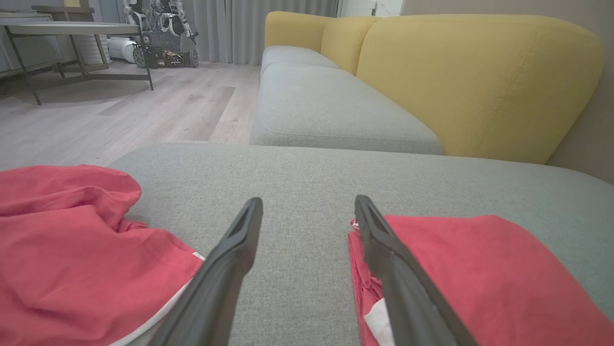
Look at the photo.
Question: closest to cam between the folded red garment near (479, 269) and the point at (212, 132)?
Options: the folded red garment near (479, 269) | the point at (212, 132)
Answer: the folded red garment near (479, 269)

Question: Distance of the crumpled red garment near (63, 240) from the lens?
Options: 173 millimeters | 332 millimeters | 638 millimeters | 90 millimeters
Answer: 173 millimeters

Question: Measure the crumpled red garment near (63, 240) to the point at (454, 206), straight line.
Options: 229 millimeters | 421 millimeters
Answer: 421 millimeters

Question: Between the folded red garment near (479, 269) and the point at (66, 287), what's the distance?
Options: 319 millimeters | 540 millimeters
Answer: 319 millimeters

Question: At what distance from the camera does the point at (469, 252) appear?
Options: 24 millimeters | 202 millimeters | 100 millimeters | 49 millimeters
Answer: 202 millimeters

